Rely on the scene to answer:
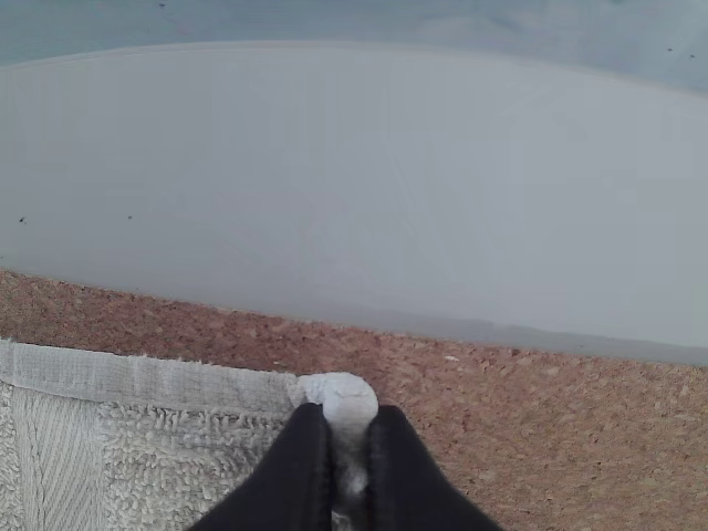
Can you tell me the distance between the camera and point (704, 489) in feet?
0.32

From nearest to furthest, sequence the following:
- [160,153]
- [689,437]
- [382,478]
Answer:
[382,478], [689,437], [160,153]

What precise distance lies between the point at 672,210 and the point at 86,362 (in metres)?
0.12

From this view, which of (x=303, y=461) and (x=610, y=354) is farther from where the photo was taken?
(x=610, y=354)

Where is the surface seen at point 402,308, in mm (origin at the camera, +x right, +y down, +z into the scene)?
(7, 5, 110)

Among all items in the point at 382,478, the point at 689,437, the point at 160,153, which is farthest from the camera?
the point at 160,153

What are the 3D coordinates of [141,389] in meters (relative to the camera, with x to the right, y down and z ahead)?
(-0.044, 0.022, 0.111)

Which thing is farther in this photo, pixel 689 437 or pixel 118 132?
pixel 118 132

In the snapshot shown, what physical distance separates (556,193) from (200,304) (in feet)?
0.23

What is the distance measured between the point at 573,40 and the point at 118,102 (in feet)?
0.33

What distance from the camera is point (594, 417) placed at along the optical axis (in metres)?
0.10

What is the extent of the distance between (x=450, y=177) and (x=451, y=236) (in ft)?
0.04

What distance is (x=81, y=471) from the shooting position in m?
0.11

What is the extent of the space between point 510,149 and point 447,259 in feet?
0.08

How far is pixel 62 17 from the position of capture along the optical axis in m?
0.13

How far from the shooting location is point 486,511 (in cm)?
10.3

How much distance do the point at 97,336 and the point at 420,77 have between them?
8.4 cm

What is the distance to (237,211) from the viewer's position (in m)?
0.12

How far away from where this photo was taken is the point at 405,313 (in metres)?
0.11

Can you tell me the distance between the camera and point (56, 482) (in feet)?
0.37

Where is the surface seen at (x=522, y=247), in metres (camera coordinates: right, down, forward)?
(0.029, -0.006, 0.109)

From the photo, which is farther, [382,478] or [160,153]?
[160,153]

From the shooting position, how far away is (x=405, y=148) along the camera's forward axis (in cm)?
11.4
